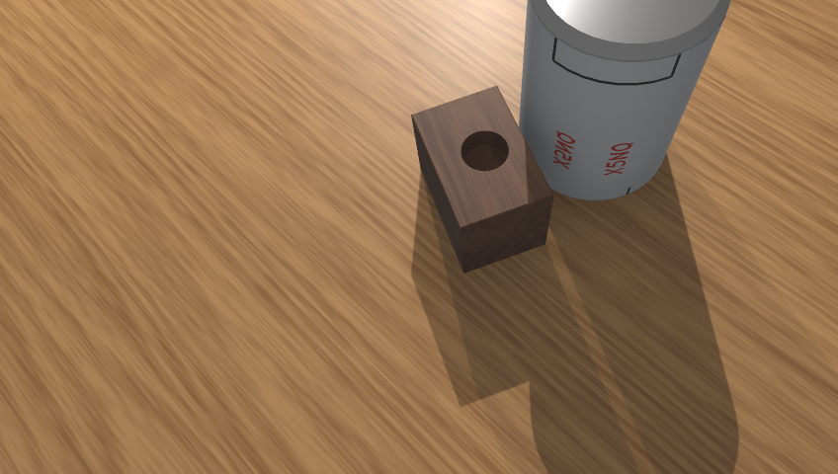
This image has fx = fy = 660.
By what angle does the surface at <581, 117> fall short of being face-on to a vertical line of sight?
90°
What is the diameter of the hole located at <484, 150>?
0.8 inches
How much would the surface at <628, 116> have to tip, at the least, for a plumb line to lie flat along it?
0°
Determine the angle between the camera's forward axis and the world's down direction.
27°
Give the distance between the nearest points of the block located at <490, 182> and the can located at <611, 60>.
0.3 inches
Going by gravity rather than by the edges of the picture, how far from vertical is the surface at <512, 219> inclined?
0°
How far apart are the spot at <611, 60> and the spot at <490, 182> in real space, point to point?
2.9 inches
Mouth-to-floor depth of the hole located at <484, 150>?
0.5 inches
